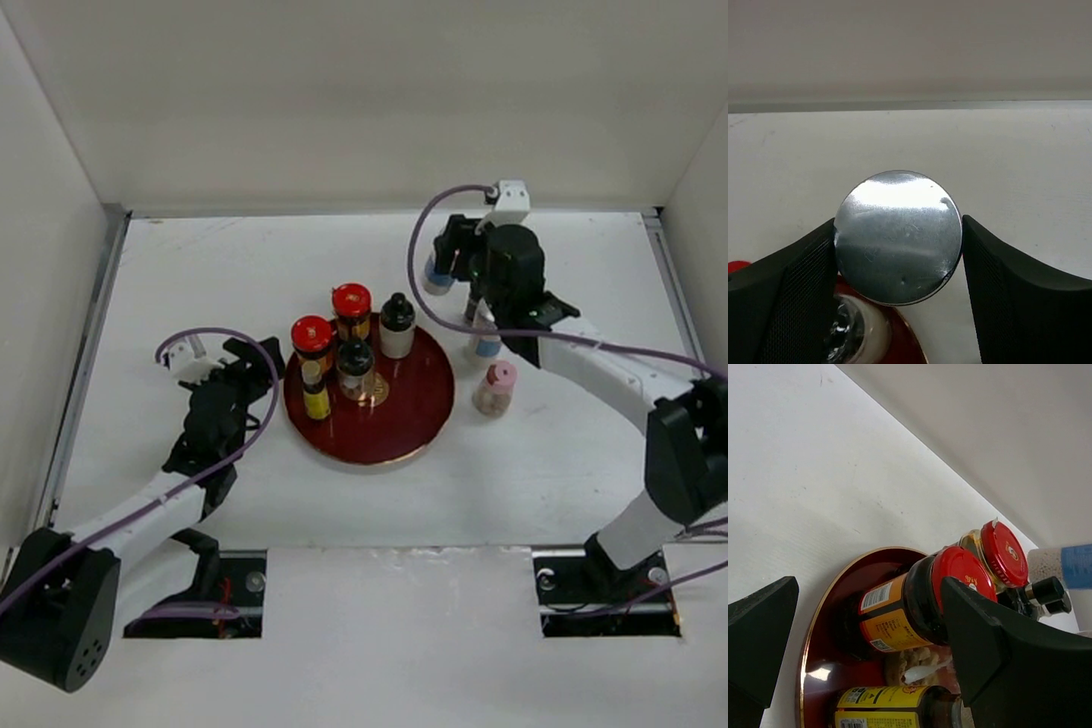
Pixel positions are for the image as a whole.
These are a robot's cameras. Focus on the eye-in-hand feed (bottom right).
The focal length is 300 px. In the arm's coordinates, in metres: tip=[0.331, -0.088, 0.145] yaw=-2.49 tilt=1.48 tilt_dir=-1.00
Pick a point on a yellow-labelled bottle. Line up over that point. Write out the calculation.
Yellow-labelled bottle: at (883, 705)
Going straight down, the gripper lands at: (761, 638)
Offset right in the image ≈ 0.068 m
Offset up in the image ≈ -0.048 m
Image right, in the arm's axes = (cos(yaw), sin(yaw)) = (cos(-2.49), sin(-2.49)) = (-0.795, -0.606)
Image up, in the arm's axes = (-sin(yaw), cos(yaw)) = (0.606, -0.795)
Move = offset right × image right + offset up × image up = 0.068 × (-0.795, -0.606) + (-0.048) × (0.606, -0.795) = (-0.083, -0.003) m
Goal = tip + move = (0.331, -0.088) + (-0.083, -0.003) = (0.248, -0.091) m
Distance to move = √((-0.083)² + (-0.003)²) = 0.083 m
Lined up before moving (within 0.02 m)? 0.083 ≥ 0.02, so no
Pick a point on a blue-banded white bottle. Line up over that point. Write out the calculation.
Blue-banded white bottle: at (1083, 564)
Going straight down, the gripper lands at: (761, 638)
Offset right in the image ≈ 0.294 m
Offset up in the image ≈ 0.103 m
Image right, in the arm's axes = (cos(yaw), sin(yaw)) = (cos(-2.49), sin(-2.49)) = (-0.795, -0.606)
Image up, in the arm's axes = (-sin(yaw), cos(yaw)) = (0.606, -0.795)
Move = offset right × image right + offset up × image up = 0.294 × (-0.795, -0.606) + 0.103 × (0.606, -0.795) = (-0.171, -0.260) m
Goal = tip + move = (0.331, -0.088) + (-0.171, -0.260) = (0.160, -0.348) m
Distance to move = √((-0.171)² + (-0.260)²) = 0.311 m
Lined up before moving (within 0.02 m)? 0.311 ≥ 0.02, so no
